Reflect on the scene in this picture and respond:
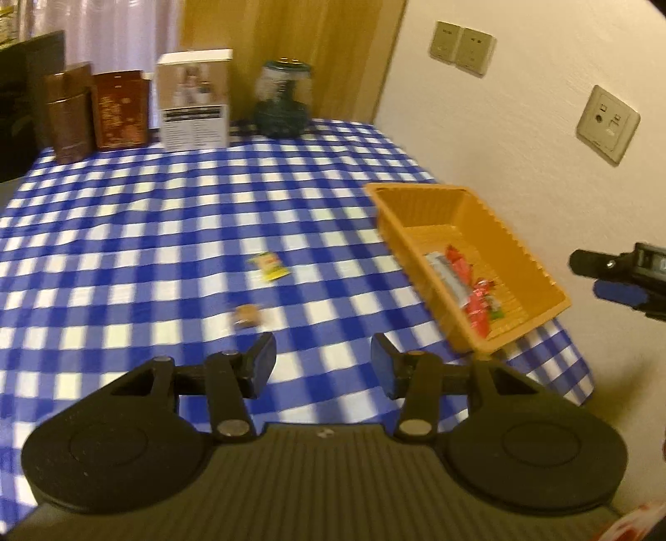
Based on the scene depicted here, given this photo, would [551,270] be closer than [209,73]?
Yes

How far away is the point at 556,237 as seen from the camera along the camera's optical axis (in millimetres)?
381

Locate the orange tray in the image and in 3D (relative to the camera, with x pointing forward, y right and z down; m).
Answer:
(516, 254), at (0.396, 0.285, -0.013)

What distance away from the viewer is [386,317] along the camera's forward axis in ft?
1.115

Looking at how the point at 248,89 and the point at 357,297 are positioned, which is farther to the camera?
the point at 248,89

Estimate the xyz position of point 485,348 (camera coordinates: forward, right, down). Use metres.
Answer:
(0.249, 0.148, 0.078)

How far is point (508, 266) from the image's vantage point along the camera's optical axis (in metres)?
0.409

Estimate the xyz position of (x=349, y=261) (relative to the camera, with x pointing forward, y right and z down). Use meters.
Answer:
(0.396, 0.033, -0.003)

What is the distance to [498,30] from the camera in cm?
37.0

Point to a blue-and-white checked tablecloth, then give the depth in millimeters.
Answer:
(125, 233), 357 millimeters

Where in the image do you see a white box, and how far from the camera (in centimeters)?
[195, 99], 46.7 centimeters

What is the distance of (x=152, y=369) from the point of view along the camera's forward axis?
0.265 ft

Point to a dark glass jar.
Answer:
(284, 100)

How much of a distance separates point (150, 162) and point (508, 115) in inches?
25.25

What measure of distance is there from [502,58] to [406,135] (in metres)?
0.323

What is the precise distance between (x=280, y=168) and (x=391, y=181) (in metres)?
0.212

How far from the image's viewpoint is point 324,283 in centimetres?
36.1

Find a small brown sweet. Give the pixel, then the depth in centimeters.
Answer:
[248, 315], 30.1 centimeters

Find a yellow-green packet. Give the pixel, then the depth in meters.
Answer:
(269, 266), 0.353 meters

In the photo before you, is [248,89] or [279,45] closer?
[279,45]

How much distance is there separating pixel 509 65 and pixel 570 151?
0.619 ft

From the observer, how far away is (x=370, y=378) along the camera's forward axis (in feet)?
0.928

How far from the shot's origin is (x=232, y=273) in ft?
1.143
